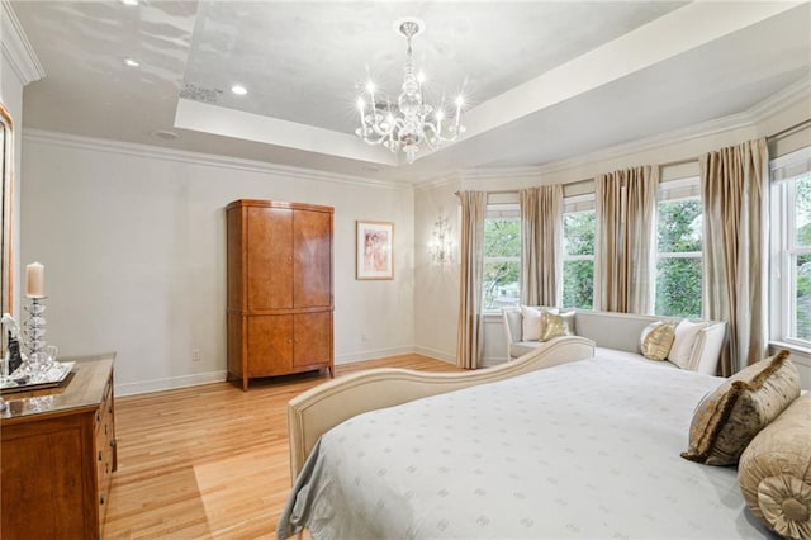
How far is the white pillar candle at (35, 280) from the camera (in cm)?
191.8
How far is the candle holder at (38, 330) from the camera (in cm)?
195.4
